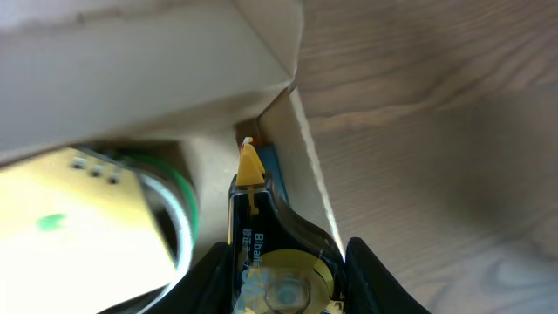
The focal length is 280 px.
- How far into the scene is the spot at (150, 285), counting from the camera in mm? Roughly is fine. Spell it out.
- one hundred forty-two millimetres
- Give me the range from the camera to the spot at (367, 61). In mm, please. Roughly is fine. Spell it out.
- two hundred seventy-eight millimetres
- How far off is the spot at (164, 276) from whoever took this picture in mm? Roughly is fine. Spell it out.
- one hundred forty-three millimetres
